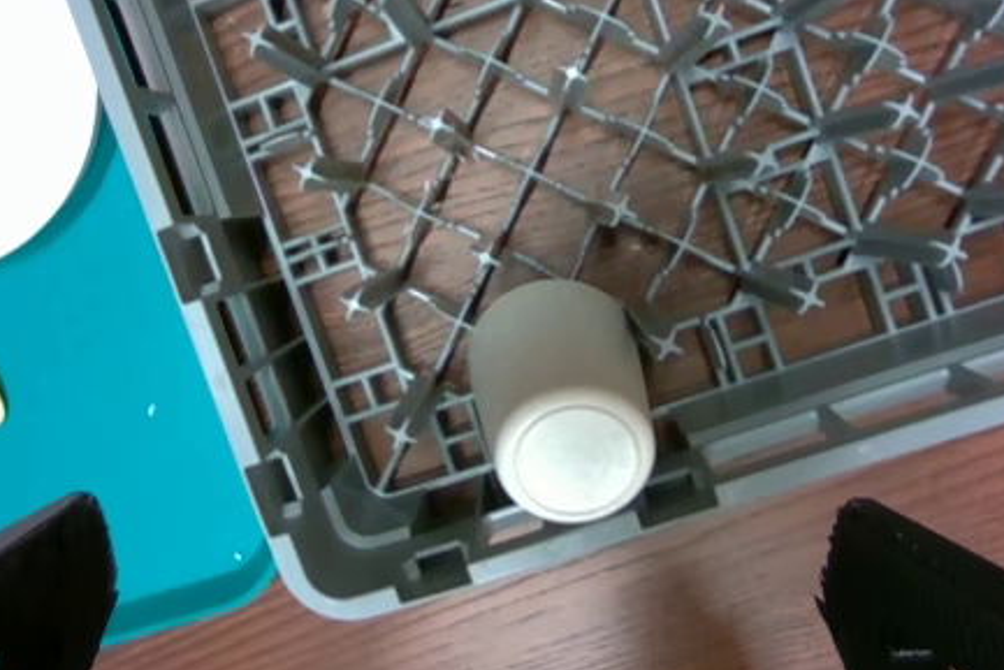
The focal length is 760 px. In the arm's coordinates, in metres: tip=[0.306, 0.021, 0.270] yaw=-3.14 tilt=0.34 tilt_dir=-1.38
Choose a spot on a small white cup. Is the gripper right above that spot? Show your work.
Small white cup: pixel (564, 404)
Where the gripper would land: (505, 277)
Offset right in the picture: about 0.022 m
Offset up in the picture: about -0.027 m
Picture right, in the arm's axes = (cos(yaw), sin(yaw)) = (cos(-3.14), sin(-3.14)) = (-1.000, -0.002)
Picture up, in the arm's axes = (-sin(yaw), cos(yaw)) = (0.002, -1.000)
Move = offset right * picture right + offset up * picture up = 0.022 * (-1.000, -0.002) + (-0.027) * (0.002, -1.000) = (-0.022, 0.027) m
Target = tip + move = (0.306, 0.021) + (-0.022, 0.027) = (0.284, 0.048) m
Distance to move = sqrt((-0.022)^2 + 0.027^2) = 0.035 m
Lined up (within 0.02 m)? 0.035 >= 0.02, so no
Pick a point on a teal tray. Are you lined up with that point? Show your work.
Teal tray: pixel (82, 404)
Where the gripper would land: (505, 277)
Offset right in the picture: about -0.223 m
Offset up in the picture: about -0.072 m
Picture right, in the arm's axes = (cos(yaw), sin(yaw)) = (cos(-3.14), sin(-3.14)) = (-1.000, -0.002)
Picture up, in the arm's axes = (-sin(yaw), cos(yaw)) = (0.002, -1.000)
Move = offset right * picture right + offset up * picture up = -0.223 * (-1.000, -0.002) + (-0.072) * (0.002, -1.000) = (0.223, 0.072) m
Target = tip + move = (0.306, 0.021) + (0.223, 0.072) = (0.529, 0.093) m
Distance to move = sqrt(0.223^2 + 0.072^2) = 0.234 m
Lined up (within 0.02 m)? 0.234 >= 0.02, so no
